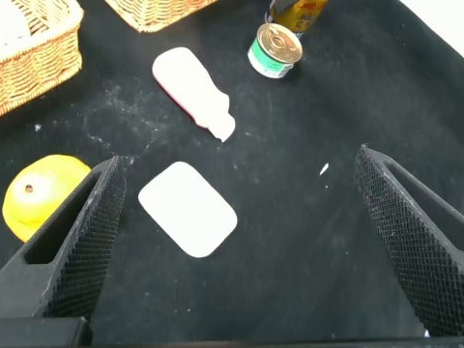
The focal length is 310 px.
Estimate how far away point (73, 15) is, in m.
0.277
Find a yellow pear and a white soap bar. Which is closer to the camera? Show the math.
Yellow pear: pixel (42, 193), depth ≈ 19.8 cm
White soap bar: pixel (188, 209), depth ≈ 29.5 cm
Comparison: 19.8 < 29.5
Answer: yellow pear
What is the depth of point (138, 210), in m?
0.293
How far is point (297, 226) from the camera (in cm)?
34.2
